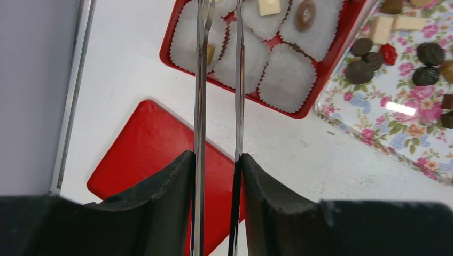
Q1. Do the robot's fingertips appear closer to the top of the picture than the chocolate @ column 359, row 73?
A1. No.

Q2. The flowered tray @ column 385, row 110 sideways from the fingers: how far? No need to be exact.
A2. For the fingers to line up with the flowered tray, the hand should shift 24 cm right.

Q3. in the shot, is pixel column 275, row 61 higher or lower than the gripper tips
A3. Pixel column 275, row 61 is higher in the shot.

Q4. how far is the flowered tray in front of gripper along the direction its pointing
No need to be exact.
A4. The gripper's remaining advance to be level with the flowered tray is 16 cm.

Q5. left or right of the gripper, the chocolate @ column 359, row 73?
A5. For alignment with the chocolate @ column 359, row 73, the direction of travel is right.

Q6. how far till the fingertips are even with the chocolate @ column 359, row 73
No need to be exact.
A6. In the gripper's forward direction, the gap from the tips to the chocolate @ column 359, row 73 measures 17 cm.

